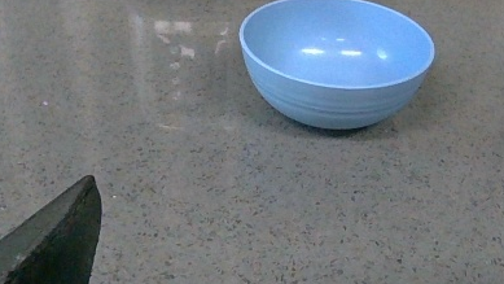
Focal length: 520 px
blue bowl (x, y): (337,61)
